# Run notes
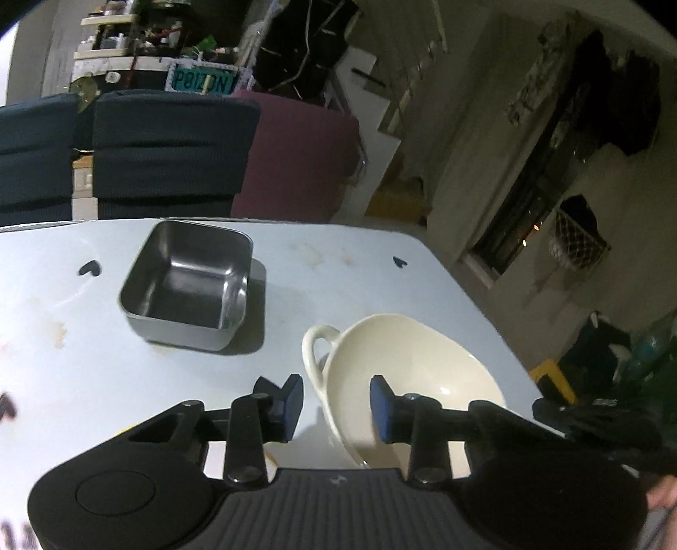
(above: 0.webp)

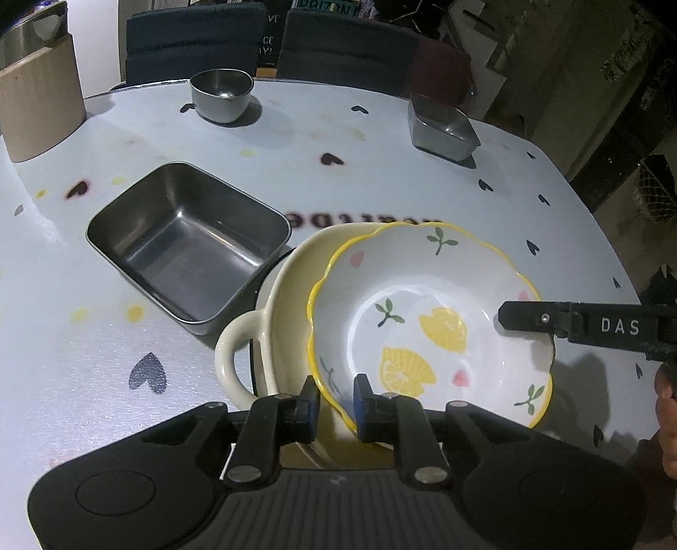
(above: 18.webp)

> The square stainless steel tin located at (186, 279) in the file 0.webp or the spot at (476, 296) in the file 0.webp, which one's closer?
The square stainless steel tin located at (186, 279) in the file 0.webp.
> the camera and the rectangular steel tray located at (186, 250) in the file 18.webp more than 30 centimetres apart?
No.
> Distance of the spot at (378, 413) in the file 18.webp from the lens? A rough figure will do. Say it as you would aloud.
Ten centimetres.
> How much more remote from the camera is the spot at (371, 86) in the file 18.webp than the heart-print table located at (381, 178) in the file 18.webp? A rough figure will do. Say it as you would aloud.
Forty-two centimetres.
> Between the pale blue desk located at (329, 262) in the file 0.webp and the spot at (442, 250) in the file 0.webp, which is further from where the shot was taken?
The spot at (442, 250) in the file 0.webp.
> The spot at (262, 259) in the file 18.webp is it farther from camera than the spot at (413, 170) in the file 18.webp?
No.
